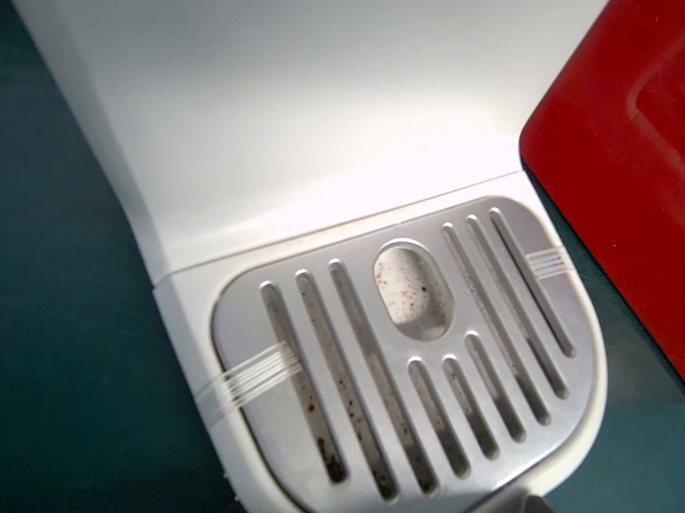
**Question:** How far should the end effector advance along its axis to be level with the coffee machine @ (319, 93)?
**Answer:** 23 mm.

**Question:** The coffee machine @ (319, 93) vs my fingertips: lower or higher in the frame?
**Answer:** Higher.

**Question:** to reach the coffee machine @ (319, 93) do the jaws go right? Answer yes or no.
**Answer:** No.

